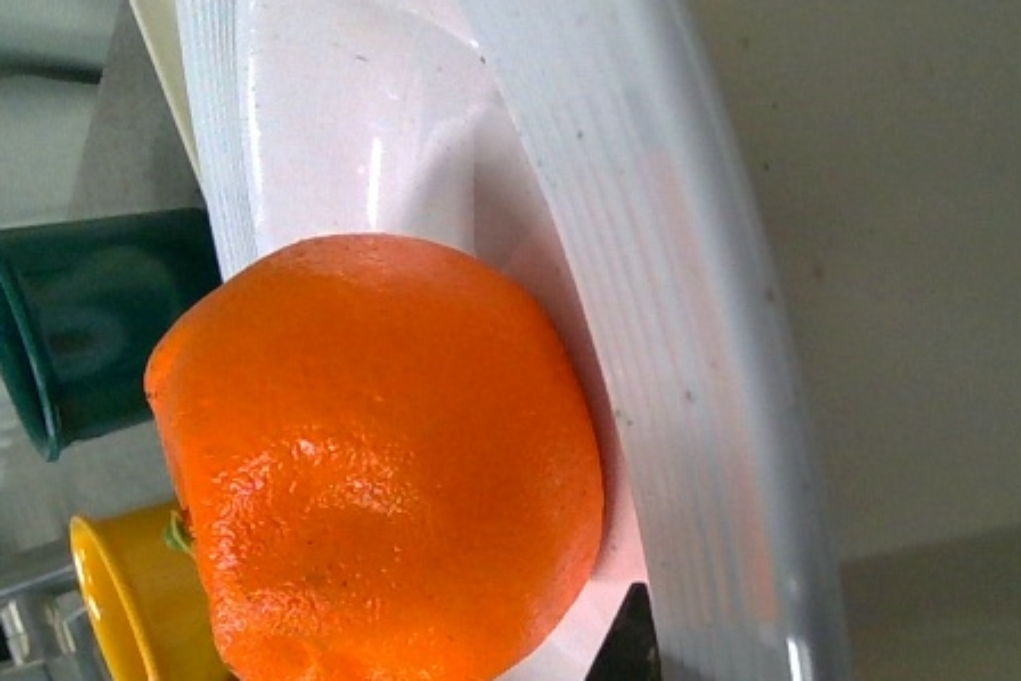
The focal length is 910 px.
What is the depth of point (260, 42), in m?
0.170
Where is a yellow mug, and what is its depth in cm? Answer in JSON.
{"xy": [144, 595], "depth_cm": 27.9}
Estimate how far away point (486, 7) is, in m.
0.070
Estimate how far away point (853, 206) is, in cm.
11.4
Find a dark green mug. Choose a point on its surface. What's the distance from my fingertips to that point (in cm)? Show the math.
Where the fingertips would meet: at (664, 606), depth ≈ 10.0 cm
Dark green mug: at (78, 299), depth ≈ 26.9 cm
Ahead = object depth - fingertip depth = 26.9 - 10.0 = 16.9 cm
Right of the fingertips ≈ -16.2 cm
Down from the fingertips ≈ -5.3 cm
Distance = √(ahead² + right² + down²) = √(16.9² + (-16.2)² + (-5.3)²) = 24.0 cm
